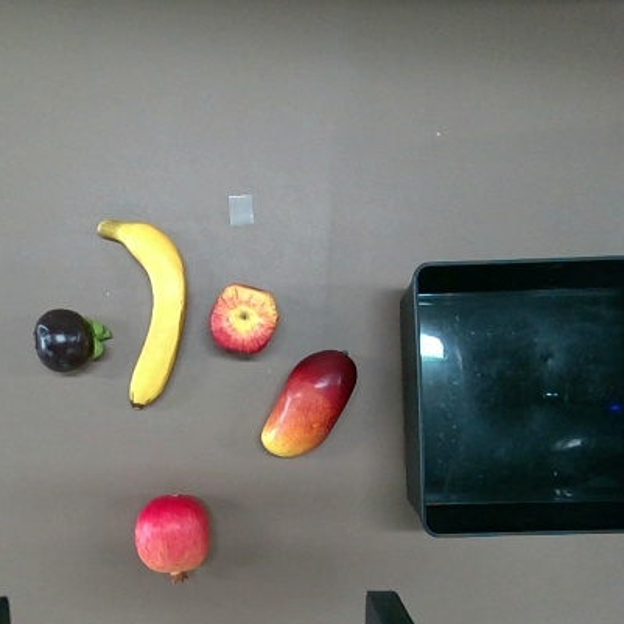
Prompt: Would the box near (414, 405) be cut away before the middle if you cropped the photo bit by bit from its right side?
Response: yes

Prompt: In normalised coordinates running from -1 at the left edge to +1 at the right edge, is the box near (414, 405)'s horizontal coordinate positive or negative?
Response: positive

